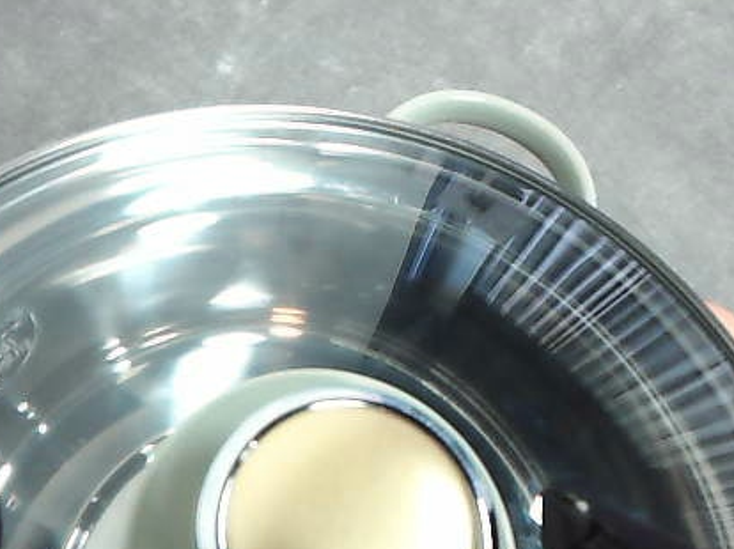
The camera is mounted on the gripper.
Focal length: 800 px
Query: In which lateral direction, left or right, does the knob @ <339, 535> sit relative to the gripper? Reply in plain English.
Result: My answer: right.
